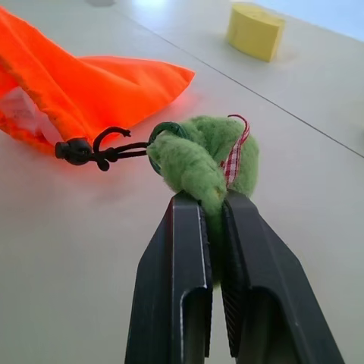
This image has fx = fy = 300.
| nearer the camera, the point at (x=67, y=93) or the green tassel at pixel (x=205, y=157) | The green tassel at pixel (x=205, y=157). |
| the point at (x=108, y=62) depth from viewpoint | 10.8 inches. |
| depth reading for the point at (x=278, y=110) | 12.7 inches. |
